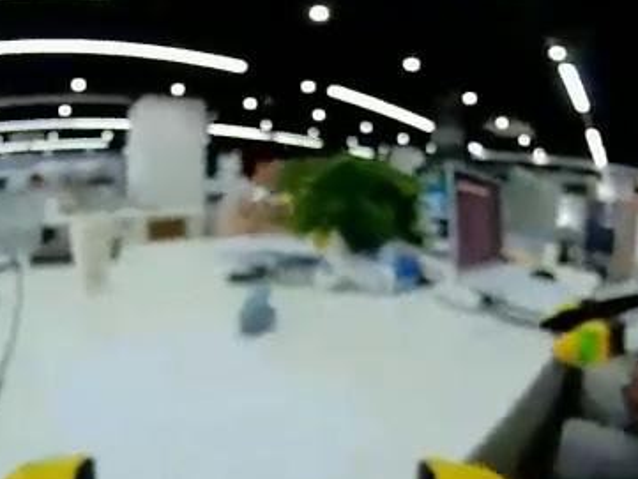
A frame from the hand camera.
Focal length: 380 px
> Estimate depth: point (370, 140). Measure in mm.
About 5819 mm from the camera.
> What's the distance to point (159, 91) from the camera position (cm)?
The depth is 520.3 cm.
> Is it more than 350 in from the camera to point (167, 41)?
no
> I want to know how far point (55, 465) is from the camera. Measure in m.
0.075 m from the camera.
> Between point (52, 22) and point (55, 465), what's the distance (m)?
About 4.344 m apart.
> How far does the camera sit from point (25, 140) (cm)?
Depth: 437.8 cm.
